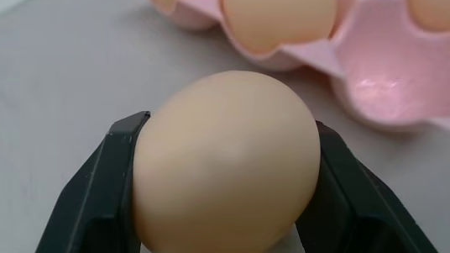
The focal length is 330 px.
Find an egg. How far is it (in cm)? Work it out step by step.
Position in the image: (227, 161)
Endpoints: (133, 170), (318, 170)
Apparent size = 318 - 133 = 185 px
Actual size ≈ 3.9 cm
Depth = focal length · actual size / apparent size = 330 · 3.9 / 185 = 7.0 cm
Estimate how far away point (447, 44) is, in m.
0.105
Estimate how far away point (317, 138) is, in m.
0.072
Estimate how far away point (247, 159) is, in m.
0.064
